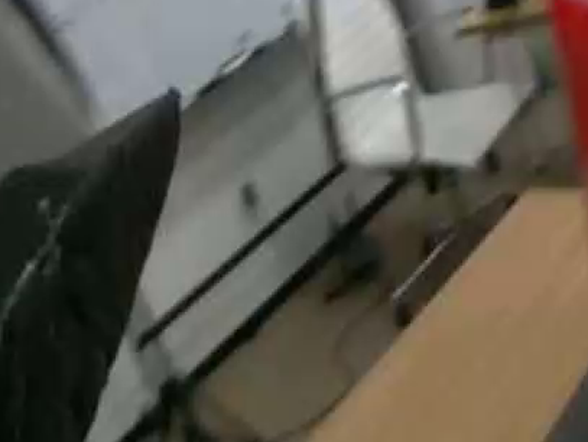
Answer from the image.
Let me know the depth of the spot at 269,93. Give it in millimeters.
The depth is 3355 millimeters.
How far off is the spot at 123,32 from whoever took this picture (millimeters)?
I'd say 2840 millimeters.
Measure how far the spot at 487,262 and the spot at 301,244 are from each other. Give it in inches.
~100.8 inches
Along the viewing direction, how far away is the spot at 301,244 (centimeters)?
The spot at 301,244 sits about 335.9 centimeters away.
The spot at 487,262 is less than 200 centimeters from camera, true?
Yep.
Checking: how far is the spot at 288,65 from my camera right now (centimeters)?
The depth is 339.5 centimeters.
